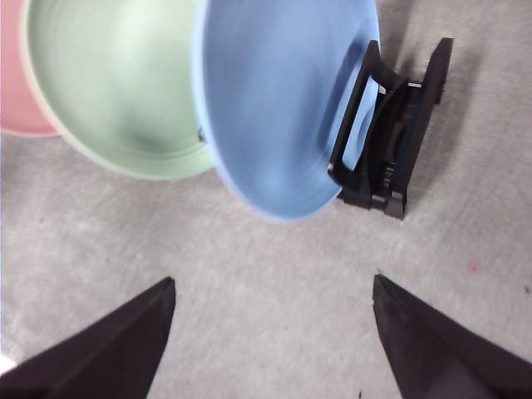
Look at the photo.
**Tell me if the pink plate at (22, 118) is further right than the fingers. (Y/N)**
N

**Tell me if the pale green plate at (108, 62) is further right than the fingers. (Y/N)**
N

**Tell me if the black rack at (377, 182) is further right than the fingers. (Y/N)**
Y

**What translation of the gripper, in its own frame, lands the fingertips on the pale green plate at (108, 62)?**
0.137 m left, 0.064 m up, 0.229 m forward

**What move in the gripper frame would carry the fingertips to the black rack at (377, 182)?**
0.086 m right, 0.028 m down, 0.189 m forward

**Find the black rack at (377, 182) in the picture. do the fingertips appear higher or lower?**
lower

